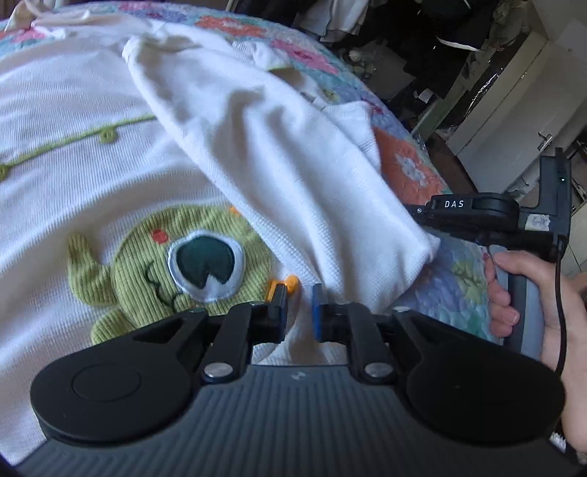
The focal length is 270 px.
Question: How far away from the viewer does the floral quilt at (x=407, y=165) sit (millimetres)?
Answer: 362 mm.

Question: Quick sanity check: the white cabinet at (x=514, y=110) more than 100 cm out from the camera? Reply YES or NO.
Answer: YES.

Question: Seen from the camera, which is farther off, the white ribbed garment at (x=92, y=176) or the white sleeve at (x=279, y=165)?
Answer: The white sleeve.

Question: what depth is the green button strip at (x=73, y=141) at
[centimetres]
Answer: 16.1 cm.

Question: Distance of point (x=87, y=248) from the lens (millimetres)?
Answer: 130 mm.

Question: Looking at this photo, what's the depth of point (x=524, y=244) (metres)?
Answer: 0.174 m.

